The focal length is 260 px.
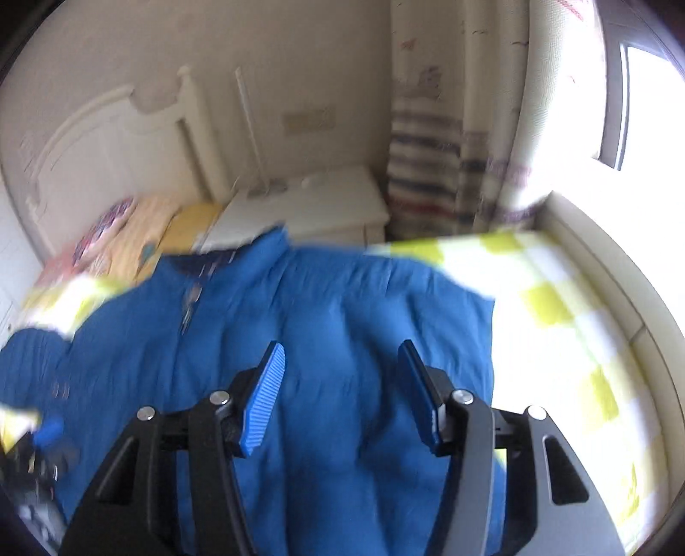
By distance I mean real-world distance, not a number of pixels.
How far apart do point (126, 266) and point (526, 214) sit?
958 millimetres

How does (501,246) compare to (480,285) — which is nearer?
(480,285)

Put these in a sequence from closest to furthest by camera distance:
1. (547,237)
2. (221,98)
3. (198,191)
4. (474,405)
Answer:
(474,405)
(547,237)
(221,98)
(198,191)

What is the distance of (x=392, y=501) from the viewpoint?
0.337ft

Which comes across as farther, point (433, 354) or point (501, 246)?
point (501, 246)

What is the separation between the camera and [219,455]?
2.05 inches

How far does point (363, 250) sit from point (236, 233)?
20.85 inches

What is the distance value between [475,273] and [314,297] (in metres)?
0.17

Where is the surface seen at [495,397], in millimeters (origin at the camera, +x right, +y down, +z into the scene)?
(115, 85, 161)

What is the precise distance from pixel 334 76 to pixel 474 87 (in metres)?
0.56

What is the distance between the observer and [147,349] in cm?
19.8

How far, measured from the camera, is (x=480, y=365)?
15.1 centimetres

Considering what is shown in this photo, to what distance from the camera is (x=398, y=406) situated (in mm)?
145

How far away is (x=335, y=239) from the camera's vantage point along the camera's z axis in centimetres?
66.8

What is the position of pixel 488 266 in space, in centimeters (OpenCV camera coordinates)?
(16.4, -1.9, 26.3)

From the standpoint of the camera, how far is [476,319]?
0.595 ft

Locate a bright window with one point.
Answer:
(642, 107)

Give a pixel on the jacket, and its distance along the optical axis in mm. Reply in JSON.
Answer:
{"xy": [321, 342], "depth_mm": 185}

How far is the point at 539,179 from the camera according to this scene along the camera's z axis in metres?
0.26
